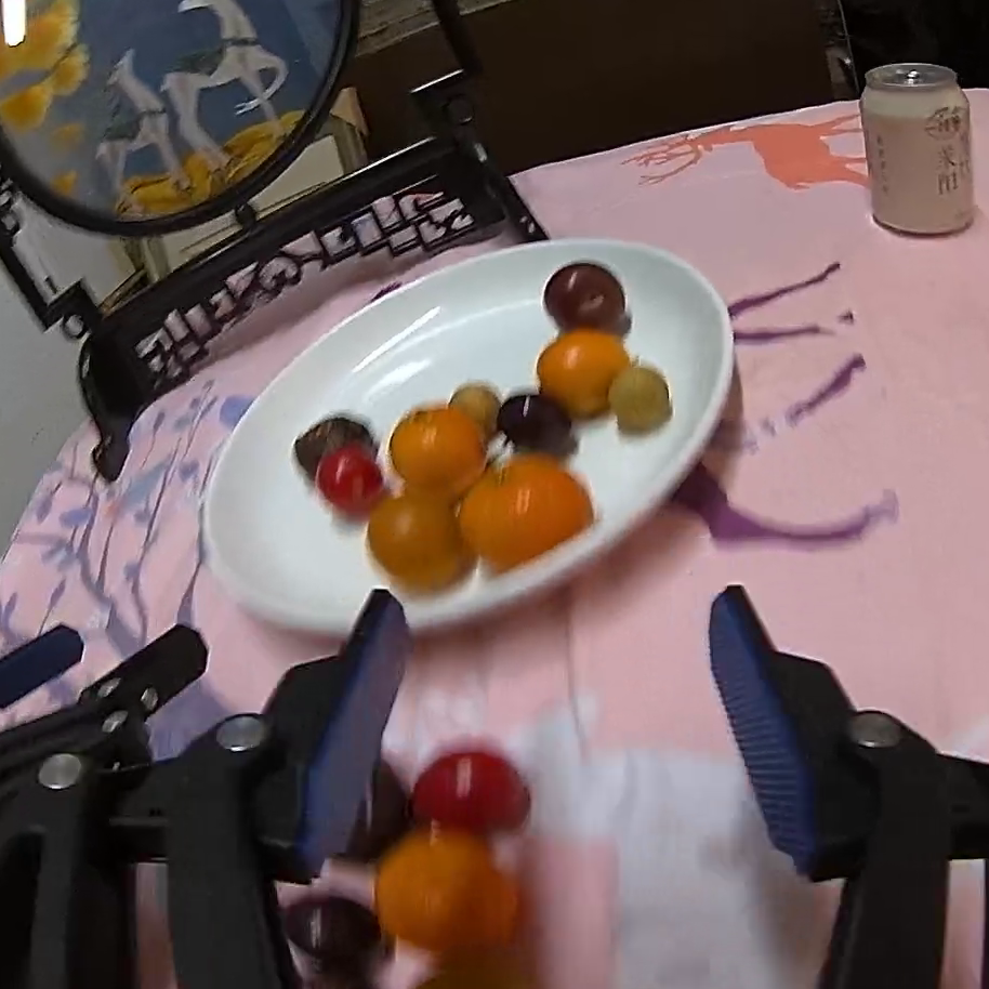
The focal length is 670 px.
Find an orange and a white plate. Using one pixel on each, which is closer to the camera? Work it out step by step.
Orange: at (580, 365), depth ≈ 27.4 cm
White plate: at (472, 320), depth ≈ 38.0 cm
Comparison: 27.4 < 38.0
Closer to the camera: orange
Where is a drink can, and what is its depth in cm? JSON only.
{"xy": [910, 105], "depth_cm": 28.2}
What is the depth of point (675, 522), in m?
0.241
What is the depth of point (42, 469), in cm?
106.2
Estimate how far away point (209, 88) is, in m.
0.376
